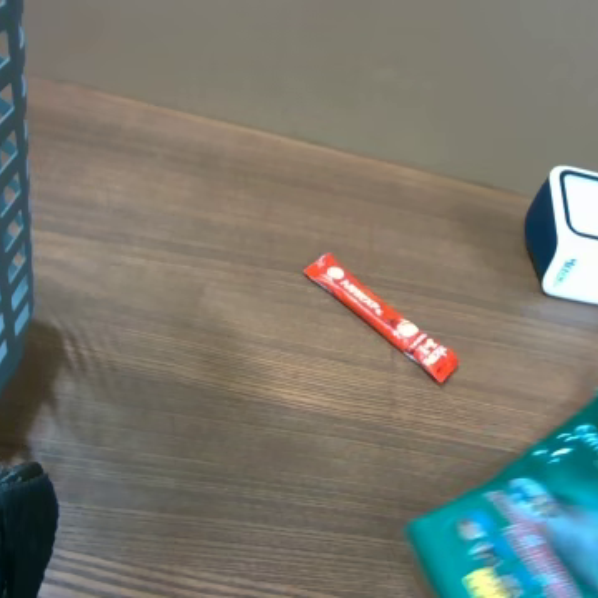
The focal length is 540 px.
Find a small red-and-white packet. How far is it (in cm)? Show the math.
Position in the image: (328, 273)
Endpoints: (316, 263), (451, 371)
Span in pixels = √((451 − 316)² + (371 − 263)²) = 173 px
True span ≈ 15.0 cm
Depth = focal length × true span ÷ span in pixels = 540 × 15.0 ÷ 173 = 46.8 cm
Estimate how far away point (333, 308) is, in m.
0.462
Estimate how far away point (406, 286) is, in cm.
50.7
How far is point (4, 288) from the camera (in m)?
0.283
